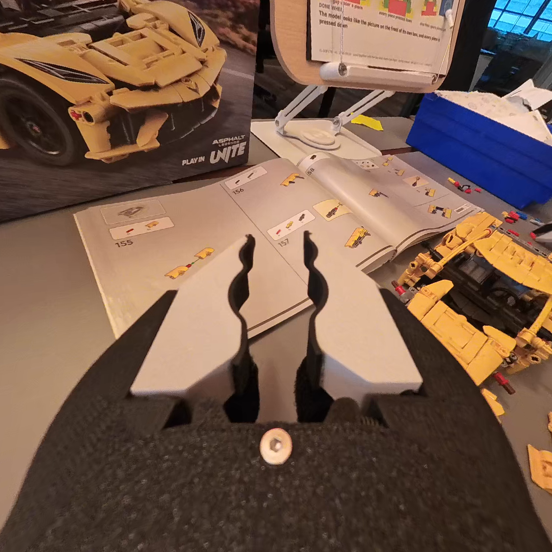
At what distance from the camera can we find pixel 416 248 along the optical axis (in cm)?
32.4

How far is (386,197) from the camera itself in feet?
1.126

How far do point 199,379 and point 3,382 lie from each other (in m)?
0.172

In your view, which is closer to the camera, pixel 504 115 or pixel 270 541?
pixel 270 541

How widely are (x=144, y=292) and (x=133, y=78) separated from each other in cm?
18.4

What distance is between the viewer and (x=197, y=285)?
97mm

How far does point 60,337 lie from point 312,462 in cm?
20.1

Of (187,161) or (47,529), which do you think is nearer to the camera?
(47,529)

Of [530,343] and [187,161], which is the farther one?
[187,161]

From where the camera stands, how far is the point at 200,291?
0.310 ft

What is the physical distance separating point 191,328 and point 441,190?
50.5cm

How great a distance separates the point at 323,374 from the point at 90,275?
0.217m

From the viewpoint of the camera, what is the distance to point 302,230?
27.6 cm

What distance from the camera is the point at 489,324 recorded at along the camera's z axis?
207mm

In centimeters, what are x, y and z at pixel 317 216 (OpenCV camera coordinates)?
(4.6, -6.7, 28.5)

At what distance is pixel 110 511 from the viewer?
0.148ft

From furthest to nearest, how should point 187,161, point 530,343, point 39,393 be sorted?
point 187,161
point 530,343
point 39,393

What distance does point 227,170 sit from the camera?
356mm

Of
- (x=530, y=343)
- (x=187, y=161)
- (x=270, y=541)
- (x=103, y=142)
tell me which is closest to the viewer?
(x=270, y=541)

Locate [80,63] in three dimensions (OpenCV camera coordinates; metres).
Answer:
(-0.147, -0.161, 0.195)

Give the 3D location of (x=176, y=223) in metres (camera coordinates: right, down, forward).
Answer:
(-0.099, -0.054, 0.266)

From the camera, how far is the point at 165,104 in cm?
25.1

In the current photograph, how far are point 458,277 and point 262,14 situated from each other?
183.3 cm
